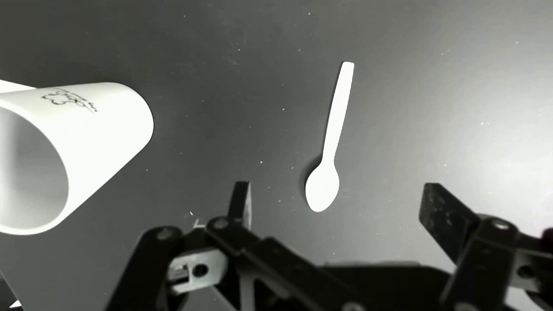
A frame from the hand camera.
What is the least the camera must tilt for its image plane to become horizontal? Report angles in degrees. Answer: Roughly 21 degrees.
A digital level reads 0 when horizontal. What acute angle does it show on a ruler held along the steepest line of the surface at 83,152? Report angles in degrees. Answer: Roughly 85 degrees.
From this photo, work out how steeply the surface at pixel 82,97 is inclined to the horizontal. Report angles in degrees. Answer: Roughly 85 degrees.
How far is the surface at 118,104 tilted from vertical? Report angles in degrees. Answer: Roughly 7 degrees.
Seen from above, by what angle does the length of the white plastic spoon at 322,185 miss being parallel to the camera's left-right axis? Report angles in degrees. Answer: Roughly 88 degrees.
